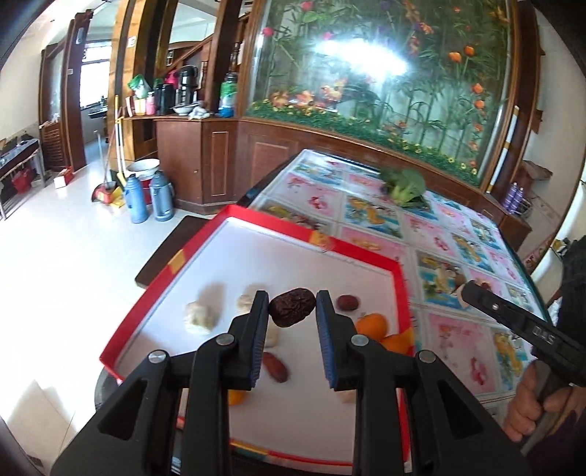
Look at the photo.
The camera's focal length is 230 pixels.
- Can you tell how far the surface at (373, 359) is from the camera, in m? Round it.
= 0.06
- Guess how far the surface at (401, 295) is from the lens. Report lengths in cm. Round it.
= 25
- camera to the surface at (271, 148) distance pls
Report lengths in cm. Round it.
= 131
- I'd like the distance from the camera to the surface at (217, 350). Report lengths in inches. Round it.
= 3
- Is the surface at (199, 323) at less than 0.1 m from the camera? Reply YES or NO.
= NO
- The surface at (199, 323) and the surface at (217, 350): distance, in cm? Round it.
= 11
